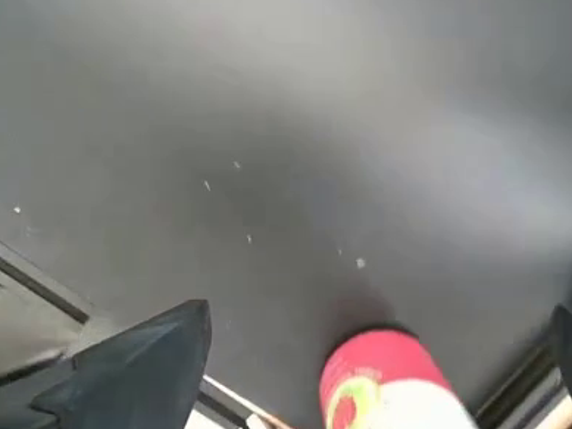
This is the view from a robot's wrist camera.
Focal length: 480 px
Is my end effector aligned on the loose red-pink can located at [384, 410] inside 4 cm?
No.
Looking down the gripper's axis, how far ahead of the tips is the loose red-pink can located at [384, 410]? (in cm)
To be level with the loose red-pink can located at [384, 410], the gripper must still advance 7 cm.
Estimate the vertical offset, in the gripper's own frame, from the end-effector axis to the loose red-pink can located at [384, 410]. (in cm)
The gripper's vertical error to the loose red-pink can located at [384, 410], expressed in its own frame, is 8 cm down.
